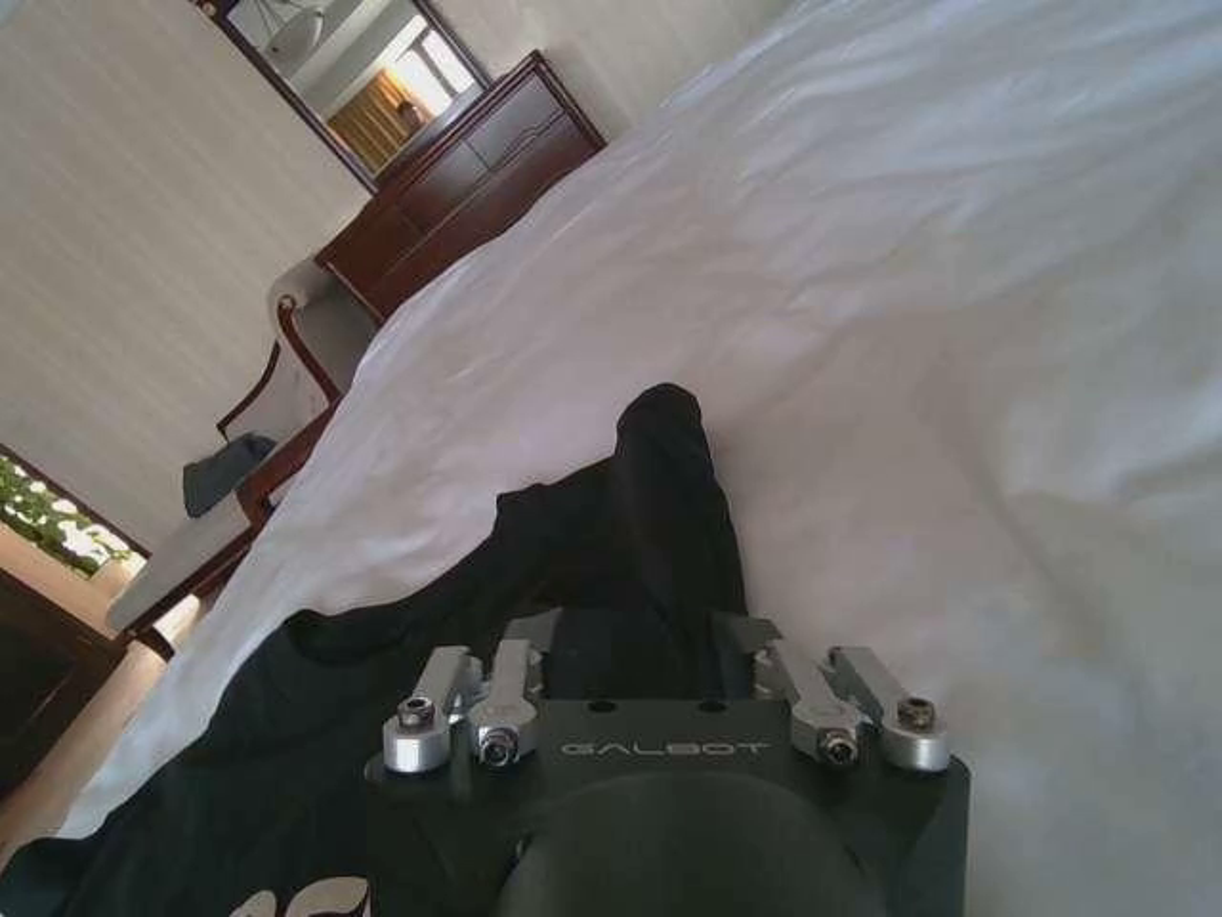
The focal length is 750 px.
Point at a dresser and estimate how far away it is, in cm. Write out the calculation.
Location: (455, 191)
Edge pixels: (342, 281), (572, 98)
Span in the image = sqrt((572 - 342)**2 + (281 - 98)**2) = 294 px
Real span ~ 108.9 cm
Depth = focal length * real span / span in the image = 750 * 108.9 / 294 = 277.8 cm
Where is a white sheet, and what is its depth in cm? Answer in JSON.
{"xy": [913, 237], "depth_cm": 35.6}
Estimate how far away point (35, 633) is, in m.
3.881
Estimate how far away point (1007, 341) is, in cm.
26.0
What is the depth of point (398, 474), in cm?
61.5
